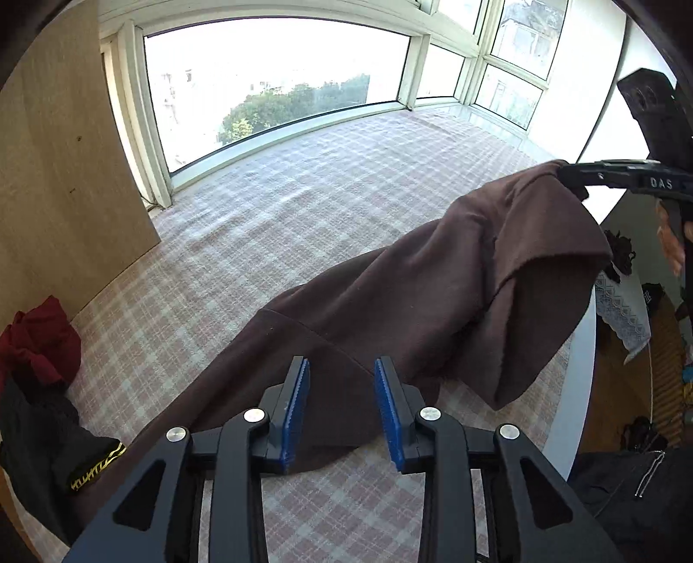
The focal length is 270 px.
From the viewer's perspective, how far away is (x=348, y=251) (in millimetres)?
360

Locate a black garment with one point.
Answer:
[48, 438]

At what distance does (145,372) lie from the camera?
23.1 centimetres

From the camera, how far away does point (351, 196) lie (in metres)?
0.433

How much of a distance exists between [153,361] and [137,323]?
0.060 metres

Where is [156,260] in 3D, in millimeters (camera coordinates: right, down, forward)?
(-264, -46, 313)

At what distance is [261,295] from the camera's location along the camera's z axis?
307 millimetres

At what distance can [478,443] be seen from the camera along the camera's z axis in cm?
6.3

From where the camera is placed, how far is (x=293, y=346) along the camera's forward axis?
0.240 m

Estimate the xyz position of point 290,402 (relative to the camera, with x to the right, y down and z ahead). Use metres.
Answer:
(-0.017, 0.038, 0.084)

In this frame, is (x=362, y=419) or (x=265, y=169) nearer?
(x=362, y=419)

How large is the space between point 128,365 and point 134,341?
0.106 ft

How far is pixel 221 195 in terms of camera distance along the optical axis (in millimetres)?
400

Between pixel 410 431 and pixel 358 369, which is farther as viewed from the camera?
pixel 358 369

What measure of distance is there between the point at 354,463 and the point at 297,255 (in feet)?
0.842

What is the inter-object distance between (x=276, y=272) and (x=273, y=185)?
0.192 metres

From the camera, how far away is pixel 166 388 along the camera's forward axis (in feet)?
0.745
